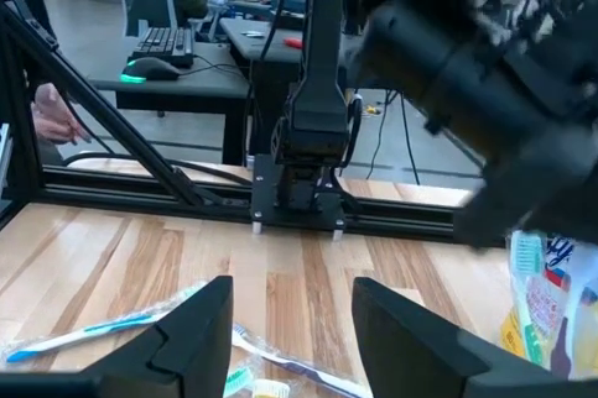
The distance separating the toothbrush at (347,388) from the fingertips is 26.4 centimetres.
